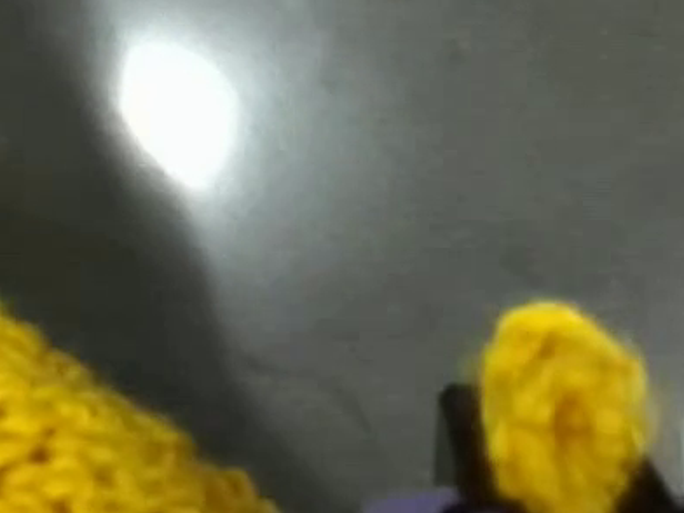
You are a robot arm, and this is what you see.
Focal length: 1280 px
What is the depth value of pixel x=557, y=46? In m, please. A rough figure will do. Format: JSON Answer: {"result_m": 0.26}
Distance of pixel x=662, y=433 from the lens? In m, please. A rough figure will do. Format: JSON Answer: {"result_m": 0.25}
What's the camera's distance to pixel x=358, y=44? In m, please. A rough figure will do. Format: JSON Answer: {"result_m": 0.25}
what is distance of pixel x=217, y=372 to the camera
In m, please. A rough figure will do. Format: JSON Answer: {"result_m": 0.24}
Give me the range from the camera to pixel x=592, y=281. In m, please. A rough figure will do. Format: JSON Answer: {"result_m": 0.25}
